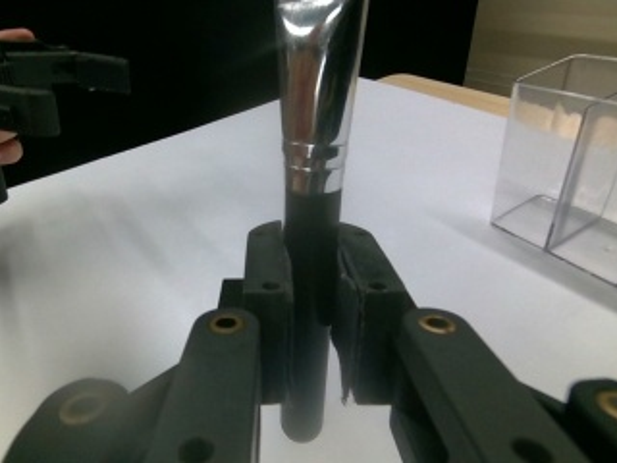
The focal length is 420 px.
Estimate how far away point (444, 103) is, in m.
0.47
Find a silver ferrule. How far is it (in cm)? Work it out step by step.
Pixel: (319, 24)
Edges: (280, 97), (353, 97)
Size in the image = 353 - 280 = 73 px
True size ≈ 1.2 cm
Distance from the camera = focal length × true size / size in the image = 420 × 1.2 / 73 = 6.9 cm
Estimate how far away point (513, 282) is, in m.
0.25
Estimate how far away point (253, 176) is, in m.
0.40
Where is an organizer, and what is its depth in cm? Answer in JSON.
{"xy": [587, 193], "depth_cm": 22.3}
